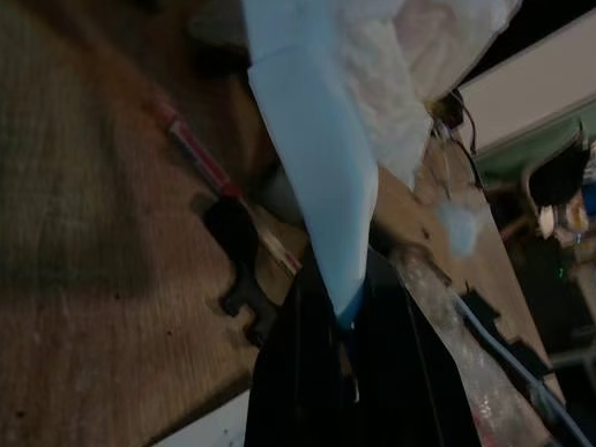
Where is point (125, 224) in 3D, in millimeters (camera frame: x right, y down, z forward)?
(-64, 0, 176)

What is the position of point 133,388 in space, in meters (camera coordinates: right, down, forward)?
(-0.053, 0.053, 0.154)

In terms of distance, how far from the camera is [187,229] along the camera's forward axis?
0.646ft

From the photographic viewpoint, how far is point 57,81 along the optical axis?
178mm

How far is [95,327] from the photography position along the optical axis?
153mm

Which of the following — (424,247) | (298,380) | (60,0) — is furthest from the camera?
(424,247)

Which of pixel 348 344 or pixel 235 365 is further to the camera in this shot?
pixel 235 365

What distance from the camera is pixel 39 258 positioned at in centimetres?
14.9

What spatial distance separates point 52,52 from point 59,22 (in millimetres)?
17

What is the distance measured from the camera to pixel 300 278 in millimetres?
84

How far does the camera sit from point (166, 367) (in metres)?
0.17

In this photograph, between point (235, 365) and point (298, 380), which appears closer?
point (298, 380)

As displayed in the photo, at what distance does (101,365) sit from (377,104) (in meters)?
0.17

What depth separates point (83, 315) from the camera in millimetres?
152

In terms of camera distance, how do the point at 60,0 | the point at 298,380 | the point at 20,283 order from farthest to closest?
the point at 60,0, the point at 20,283, the point at 298,380

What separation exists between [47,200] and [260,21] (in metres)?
0.12

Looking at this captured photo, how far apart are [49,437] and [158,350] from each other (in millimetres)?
41

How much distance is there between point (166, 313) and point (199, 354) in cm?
1.9

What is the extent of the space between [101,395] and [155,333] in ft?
0.09

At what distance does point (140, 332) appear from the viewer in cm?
16.4

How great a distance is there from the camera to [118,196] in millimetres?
178

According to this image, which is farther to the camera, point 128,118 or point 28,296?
point 128,118

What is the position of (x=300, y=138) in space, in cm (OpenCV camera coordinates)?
(0.0, -1.4, 7.4)
